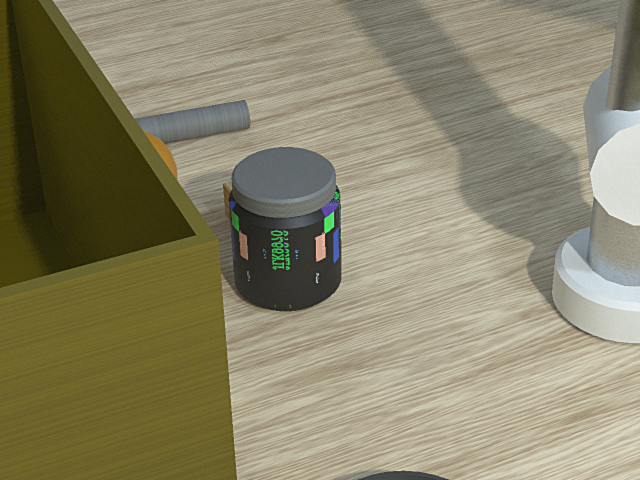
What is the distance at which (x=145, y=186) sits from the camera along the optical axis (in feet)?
2.32

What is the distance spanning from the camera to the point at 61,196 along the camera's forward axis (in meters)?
0.96

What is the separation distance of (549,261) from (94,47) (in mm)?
523

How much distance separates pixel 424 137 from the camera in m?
1.13

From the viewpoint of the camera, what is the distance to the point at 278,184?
2.952 ft

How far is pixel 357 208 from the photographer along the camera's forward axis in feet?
3.42

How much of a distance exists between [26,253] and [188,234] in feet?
1.26

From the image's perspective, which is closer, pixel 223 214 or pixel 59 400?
pixel 59 400

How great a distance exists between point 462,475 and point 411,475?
0.05 meters

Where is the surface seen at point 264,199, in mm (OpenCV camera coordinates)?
(-37, -27, 886)

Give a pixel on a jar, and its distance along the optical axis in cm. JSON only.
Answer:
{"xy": [285, 228], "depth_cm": 89.2}

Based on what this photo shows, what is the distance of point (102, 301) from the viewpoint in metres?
0.62

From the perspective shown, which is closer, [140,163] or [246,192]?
[140,163]

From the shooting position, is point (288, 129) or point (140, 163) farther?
point (288, 129)

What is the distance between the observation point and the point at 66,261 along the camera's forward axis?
98.9 centimetres

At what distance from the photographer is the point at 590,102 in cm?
88.2

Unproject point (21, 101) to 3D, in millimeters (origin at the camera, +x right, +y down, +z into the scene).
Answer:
(-220, -102, 988)

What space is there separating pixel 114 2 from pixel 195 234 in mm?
777
